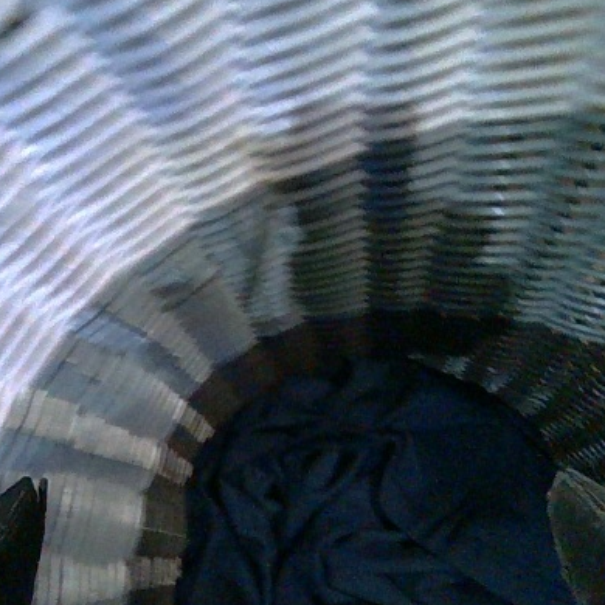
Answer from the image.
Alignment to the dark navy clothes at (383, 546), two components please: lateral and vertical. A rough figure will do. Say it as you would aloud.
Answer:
right by eighty-three millimetres, down by two hundred fifteen millimetres
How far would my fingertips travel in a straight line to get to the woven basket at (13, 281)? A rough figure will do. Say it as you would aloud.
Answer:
one hundred forty-seven millimetres
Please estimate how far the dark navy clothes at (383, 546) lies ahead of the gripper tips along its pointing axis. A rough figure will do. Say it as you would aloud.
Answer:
one hundred eighty-three millimetres
